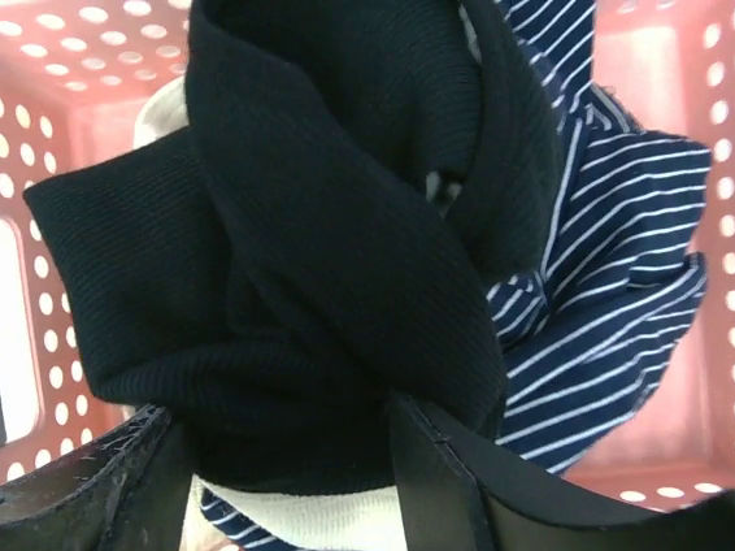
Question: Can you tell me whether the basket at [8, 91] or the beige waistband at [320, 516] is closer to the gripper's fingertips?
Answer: beige waistband

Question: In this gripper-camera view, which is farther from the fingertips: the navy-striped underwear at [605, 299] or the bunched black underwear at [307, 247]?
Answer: navy-striped underwear

